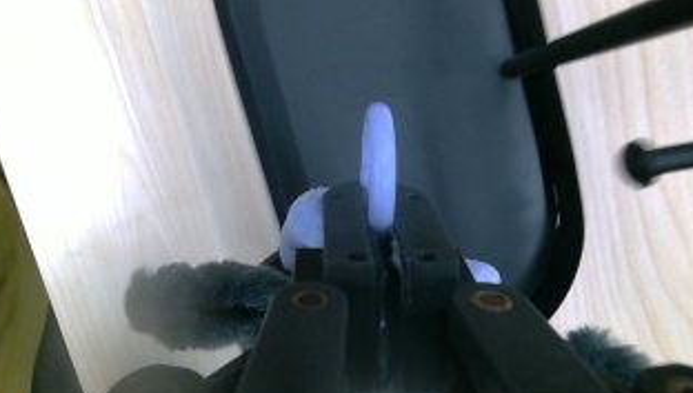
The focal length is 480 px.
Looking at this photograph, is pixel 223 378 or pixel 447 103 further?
pixel 447 103

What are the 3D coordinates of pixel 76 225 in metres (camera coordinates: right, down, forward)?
(-0.161, 0.017, 0.280)

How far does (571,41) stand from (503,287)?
0.517ft

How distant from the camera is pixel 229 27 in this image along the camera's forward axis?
0.868 feet

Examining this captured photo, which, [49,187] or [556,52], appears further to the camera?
[49,187]

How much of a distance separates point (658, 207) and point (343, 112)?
19.2cm

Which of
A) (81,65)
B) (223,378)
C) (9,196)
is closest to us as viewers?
(223,378)

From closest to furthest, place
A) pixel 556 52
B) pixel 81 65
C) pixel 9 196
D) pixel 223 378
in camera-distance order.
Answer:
pixel 223 378 < pixel 556 52 < pixel 81 65 < pixel 9 196

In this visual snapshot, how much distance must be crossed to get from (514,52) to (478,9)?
0.099 feet

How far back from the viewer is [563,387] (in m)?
0.055

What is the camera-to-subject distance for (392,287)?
3.49 inches

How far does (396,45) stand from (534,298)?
6.51 inches

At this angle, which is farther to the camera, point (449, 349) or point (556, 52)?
point (556, 52)

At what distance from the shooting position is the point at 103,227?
28.1cm

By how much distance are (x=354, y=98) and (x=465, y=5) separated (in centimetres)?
7.8

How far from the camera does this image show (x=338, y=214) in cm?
9.9

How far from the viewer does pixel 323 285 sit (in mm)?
74

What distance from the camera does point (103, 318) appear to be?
289 mm

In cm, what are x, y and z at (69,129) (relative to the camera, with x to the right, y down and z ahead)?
(-16.0, -3.9, 27.2)

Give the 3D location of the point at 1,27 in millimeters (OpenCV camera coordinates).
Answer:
(-195, -95, 262)

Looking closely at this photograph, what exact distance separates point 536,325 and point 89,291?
0.946ft

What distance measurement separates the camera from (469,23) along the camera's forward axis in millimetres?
266

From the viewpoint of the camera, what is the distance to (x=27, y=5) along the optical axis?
0.261m
